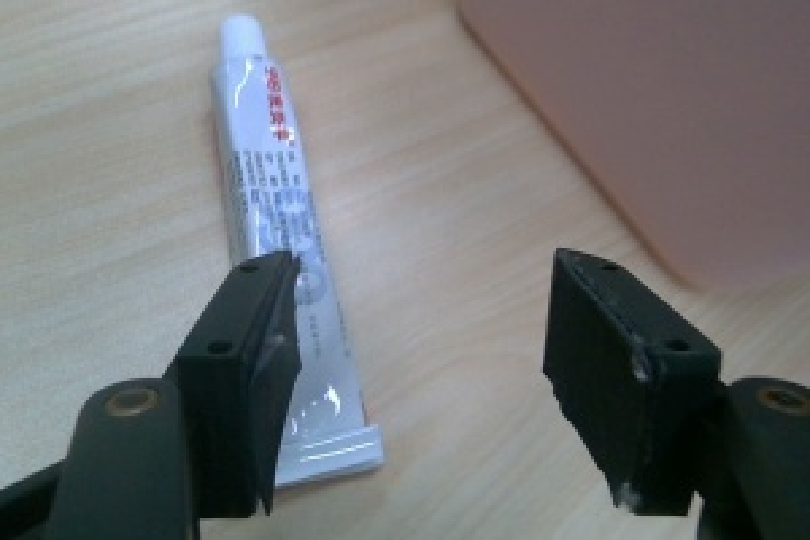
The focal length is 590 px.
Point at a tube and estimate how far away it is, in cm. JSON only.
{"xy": [271, 179], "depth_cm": 15.1}
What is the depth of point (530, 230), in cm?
18.9
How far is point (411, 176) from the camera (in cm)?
18.5
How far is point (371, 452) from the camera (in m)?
0.140
